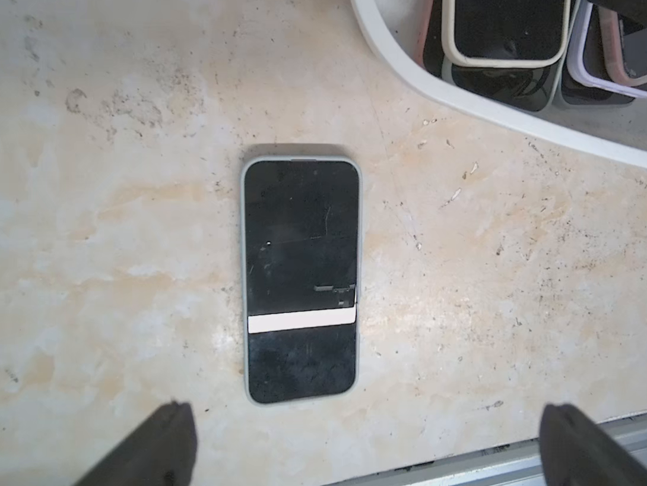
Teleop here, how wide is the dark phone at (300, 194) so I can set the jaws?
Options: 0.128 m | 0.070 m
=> 0.070 m
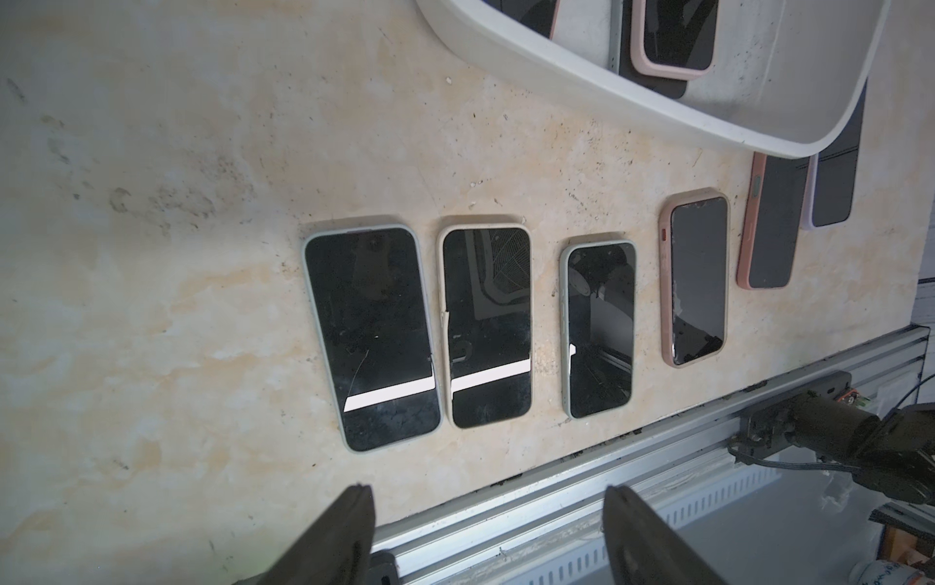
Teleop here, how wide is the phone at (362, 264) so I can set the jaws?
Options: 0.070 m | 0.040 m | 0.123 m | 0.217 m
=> 0.070 m
